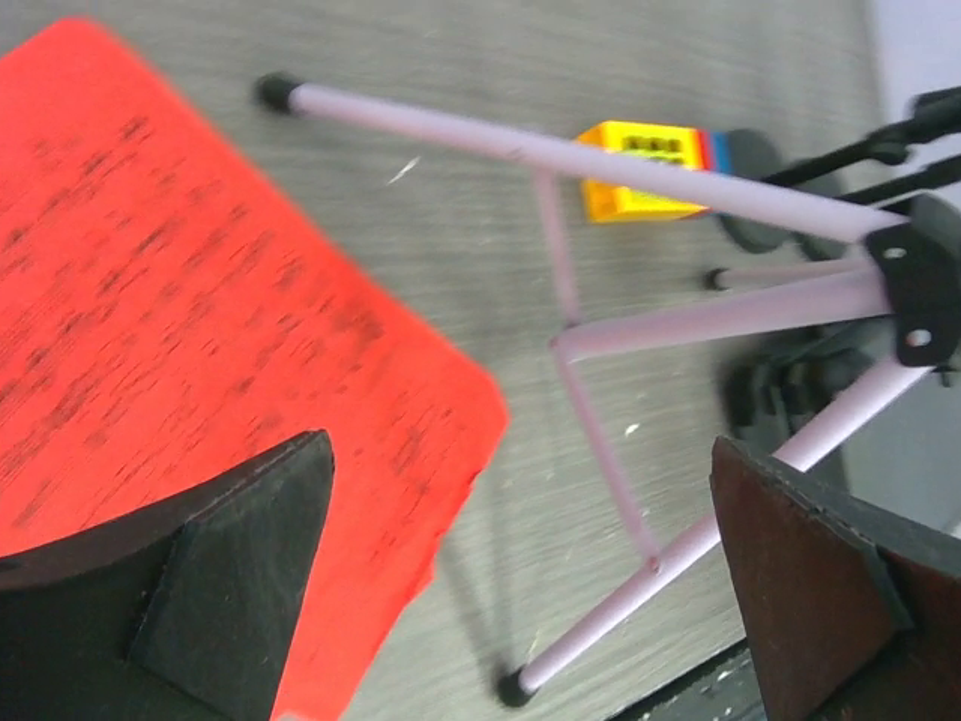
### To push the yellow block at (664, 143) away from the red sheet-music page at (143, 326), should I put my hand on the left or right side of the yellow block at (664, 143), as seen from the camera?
left

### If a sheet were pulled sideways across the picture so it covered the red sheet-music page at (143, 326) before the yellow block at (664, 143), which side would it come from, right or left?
left

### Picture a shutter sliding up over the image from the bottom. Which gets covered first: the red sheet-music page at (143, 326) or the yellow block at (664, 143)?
the red sheet-music page

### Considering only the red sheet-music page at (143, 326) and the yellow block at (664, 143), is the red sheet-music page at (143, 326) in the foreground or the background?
the foreground

